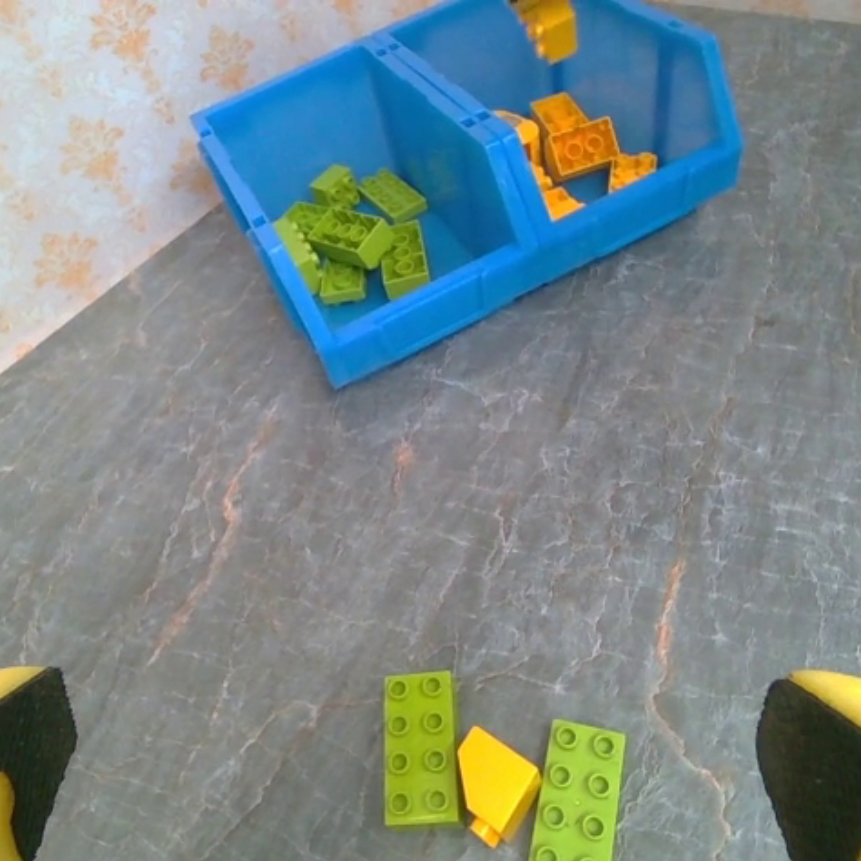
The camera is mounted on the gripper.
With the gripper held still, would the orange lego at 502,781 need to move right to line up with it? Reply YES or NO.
NO

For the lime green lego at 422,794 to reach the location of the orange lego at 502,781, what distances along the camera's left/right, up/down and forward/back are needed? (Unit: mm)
right 32, up 13 and back 15

